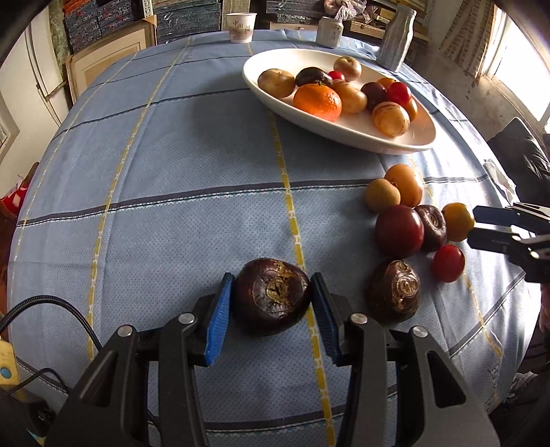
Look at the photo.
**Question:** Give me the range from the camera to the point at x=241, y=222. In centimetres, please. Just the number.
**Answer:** 14.7

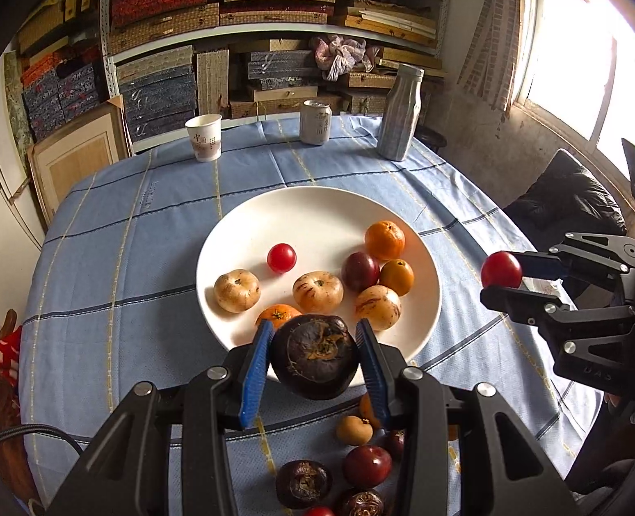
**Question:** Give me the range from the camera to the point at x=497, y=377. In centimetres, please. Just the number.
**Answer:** 21.0

